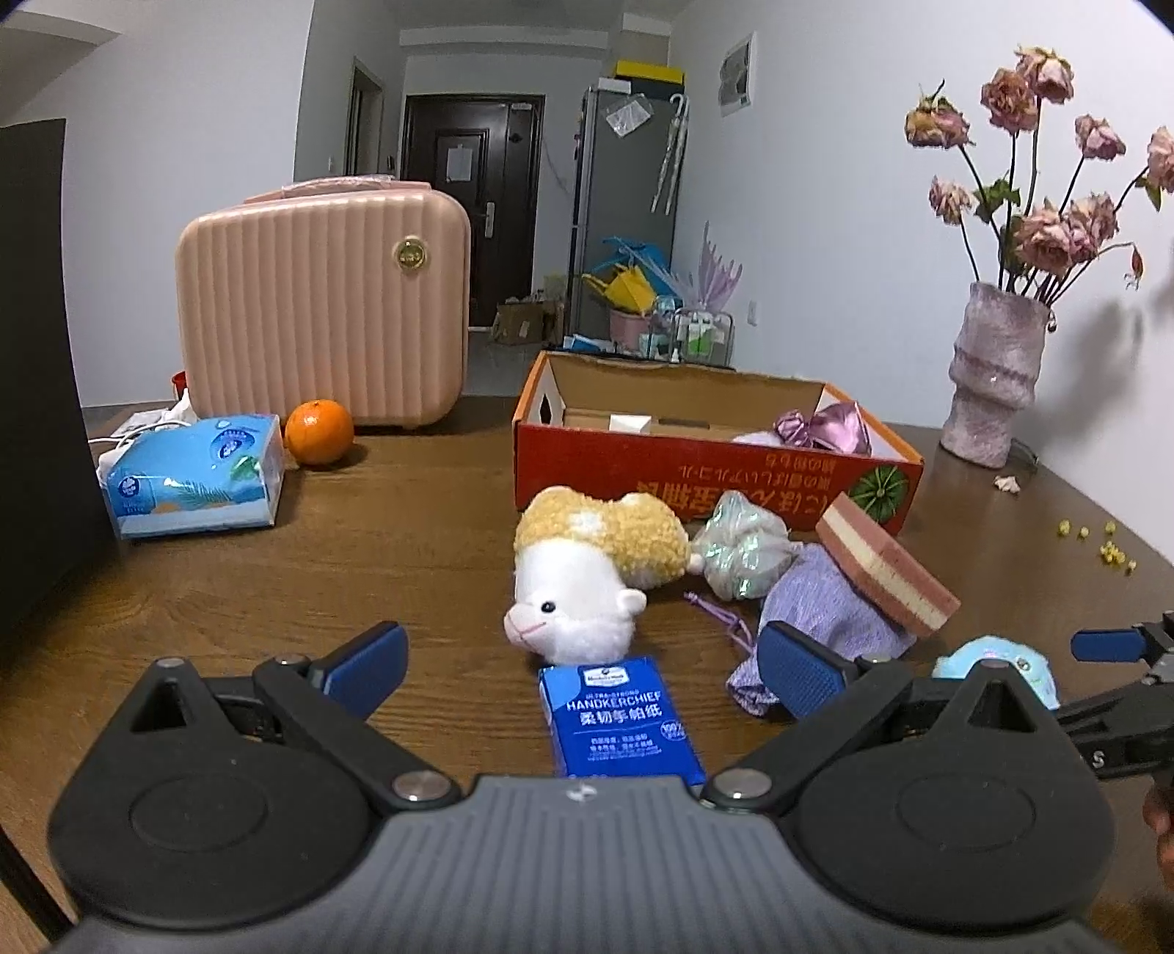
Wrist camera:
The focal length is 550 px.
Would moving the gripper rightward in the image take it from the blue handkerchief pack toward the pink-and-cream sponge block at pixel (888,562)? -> yes
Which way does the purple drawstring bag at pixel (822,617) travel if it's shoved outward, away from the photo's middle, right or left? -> right
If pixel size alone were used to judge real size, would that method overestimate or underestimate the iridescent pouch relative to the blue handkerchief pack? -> underestimate
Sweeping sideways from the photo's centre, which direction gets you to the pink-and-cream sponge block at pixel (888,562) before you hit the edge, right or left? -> right
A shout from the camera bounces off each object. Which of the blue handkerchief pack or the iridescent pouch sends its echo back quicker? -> the blue handkerchief pack
